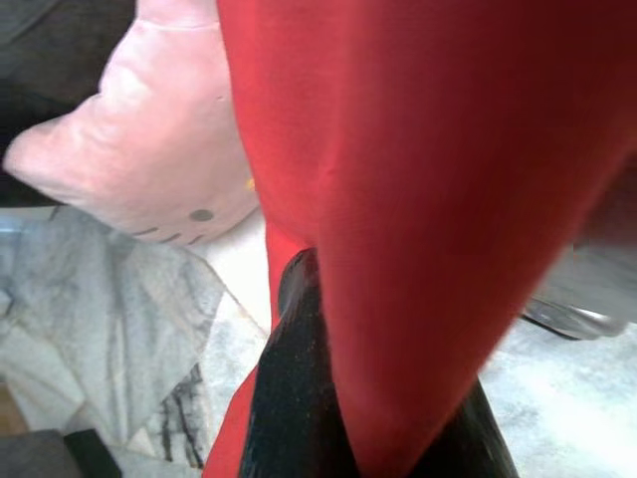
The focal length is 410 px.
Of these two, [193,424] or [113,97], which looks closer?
[113,97]

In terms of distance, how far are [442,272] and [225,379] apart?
2.560 feet

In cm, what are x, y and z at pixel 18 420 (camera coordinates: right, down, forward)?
(-71.9, 43.6, 96.2)

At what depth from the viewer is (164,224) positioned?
0.621 meters

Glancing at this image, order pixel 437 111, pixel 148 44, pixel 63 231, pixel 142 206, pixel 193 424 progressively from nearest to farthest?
pixel 437 111, pixel 148 44, pixel 142 206, pixel 193 424, pixel 63 231

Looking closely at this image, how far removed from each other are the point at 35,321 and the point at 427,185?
116.0 centimetres

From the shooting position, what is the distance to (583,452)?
56.1 cm

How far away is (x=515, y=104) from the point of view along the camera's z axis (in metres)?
0.061

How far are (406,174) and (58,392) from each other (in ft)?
3.724

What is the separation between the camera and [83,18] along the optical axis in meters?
0.446

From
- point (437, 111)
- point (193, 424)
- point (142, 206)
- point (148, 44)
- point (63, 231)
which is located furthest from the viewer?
point (63, 231)

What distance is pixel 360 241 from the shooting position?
0.069 metres

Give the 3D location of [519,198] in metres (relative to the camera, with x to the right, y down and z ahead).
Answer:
(0.033, -0.006, 0.066)

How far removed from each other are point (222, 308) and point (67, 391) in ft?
1.553

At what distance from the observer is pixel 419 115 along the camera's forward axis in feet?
0.197

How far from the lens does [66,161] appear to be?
49.8cm

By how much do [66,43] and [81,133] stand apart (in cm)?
9.9

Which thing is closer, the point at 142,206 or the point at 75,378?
the point at 142,206

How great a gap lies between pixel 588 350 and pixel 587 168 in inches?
24.26

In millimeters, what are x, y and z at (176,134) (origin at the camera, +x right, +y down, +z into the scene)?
(-180, -128, 506)

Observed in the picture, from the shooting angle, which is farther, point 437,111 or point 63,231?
point 63,231

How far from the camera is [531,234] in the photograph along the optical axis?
69 mm

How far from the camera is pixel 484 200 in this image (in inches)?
2.53
